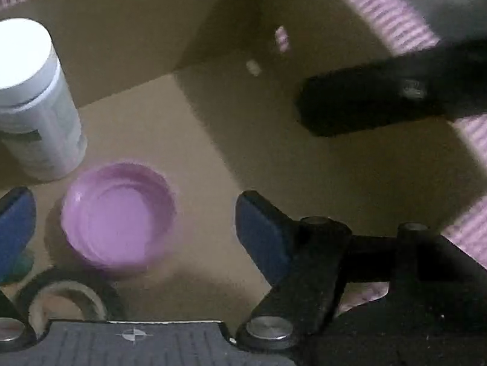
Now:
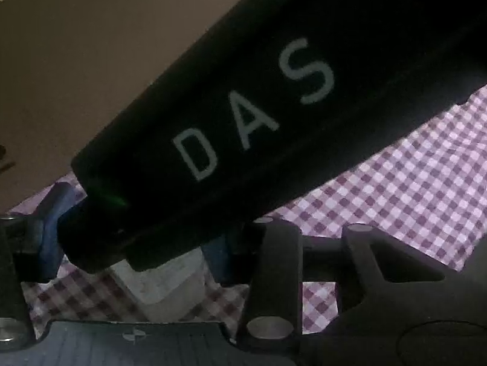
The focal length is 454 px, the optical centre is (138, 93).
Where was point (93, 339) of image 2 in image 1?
on the gripper
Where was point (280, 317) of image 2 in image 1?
on the gripper
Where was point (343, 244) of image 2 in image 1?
on the gripper
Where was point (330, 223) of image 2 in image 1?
out of view
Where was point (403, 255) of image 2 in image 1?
on the gripper
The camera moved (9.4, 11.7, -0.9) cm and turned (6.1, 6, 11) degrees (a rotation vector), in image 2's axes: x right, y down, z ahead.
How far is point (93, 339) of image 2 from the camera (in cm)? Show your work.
Match in image 1: it moves with the camera, so can't triangulate
Depth by eye ≈ 6.2 cm
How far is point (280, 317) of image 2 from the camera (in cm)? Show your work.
Match in image 1: it moves with the camera, so can't triangulate
Depth by eye ≈ 6.5 cm
